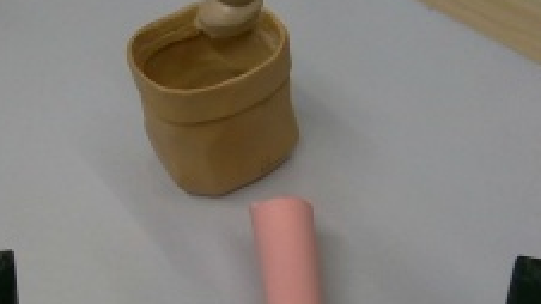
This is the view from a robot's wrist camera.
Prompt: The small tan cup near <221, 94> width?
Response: Around 2.8 inches

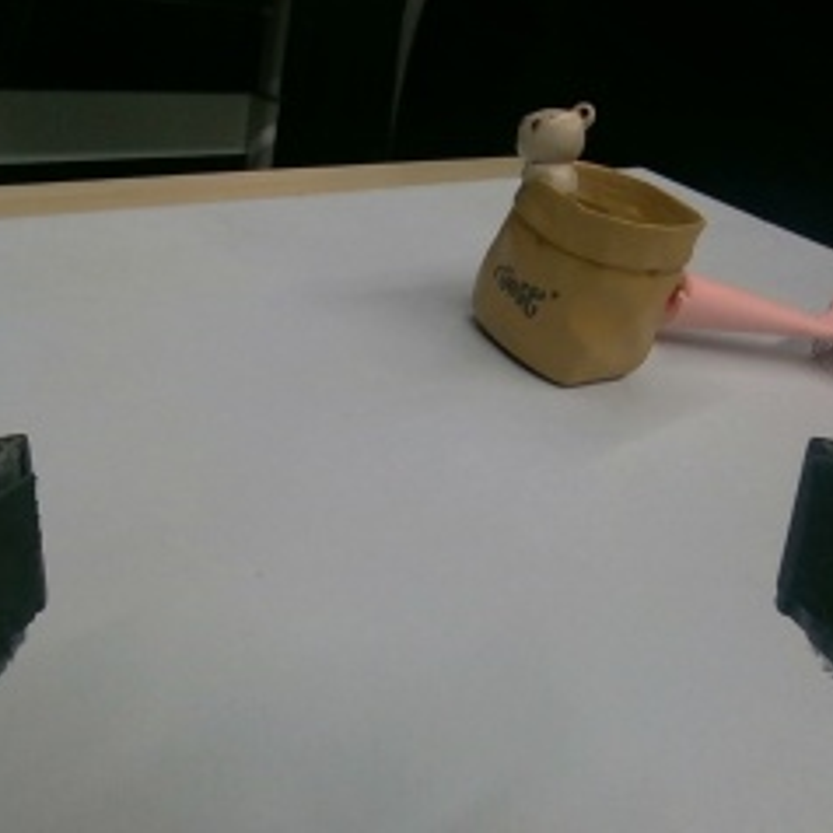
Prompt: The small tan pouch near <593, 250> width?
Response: Around 3.1 inches

